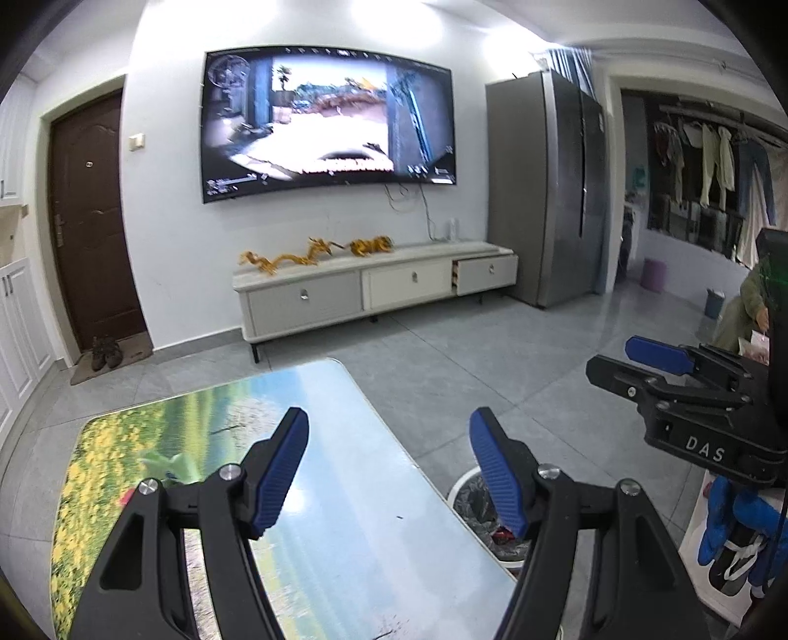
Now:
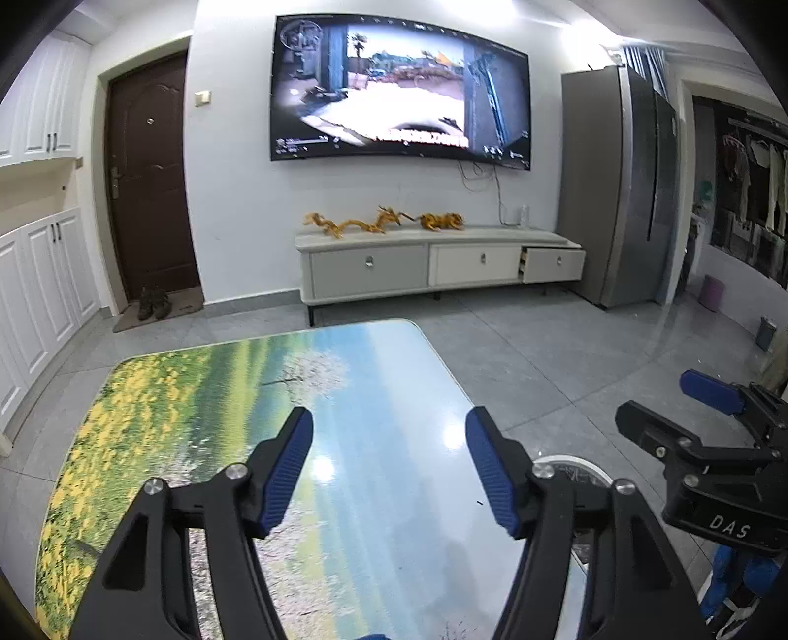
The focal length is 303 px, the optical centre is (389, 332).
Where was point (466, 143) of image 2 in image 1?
[390, 166]
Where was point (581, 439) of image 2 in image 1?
[528, 439]
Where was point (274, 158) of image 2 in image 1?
[206, 200]
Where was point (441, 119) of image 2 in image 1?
[365, 145]
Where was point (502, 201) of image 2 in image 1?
[430, 217]
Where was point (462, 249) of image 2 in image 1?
[393, 271]
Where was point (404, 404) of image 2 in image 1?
[332, 439]
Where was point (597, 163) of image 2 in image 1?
[523, 169]
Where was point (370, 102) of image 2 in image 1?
[295, 135]
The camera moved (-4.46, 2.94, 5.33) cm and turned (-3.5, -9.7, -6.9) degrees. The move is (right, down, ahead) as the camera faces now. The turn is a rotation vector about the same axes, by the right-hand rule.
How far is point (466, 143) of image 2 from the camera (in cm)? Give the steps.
In image 1: (390, 166)
Lens distortion: too large to triangulate
Estimated depth ≈ 142.6 cm
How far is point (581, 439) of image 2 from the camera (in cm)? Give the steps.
In image 1: (528, 439)
Lens distortion: too large to triangulate
Estimated depth ≈ 80.8 cm
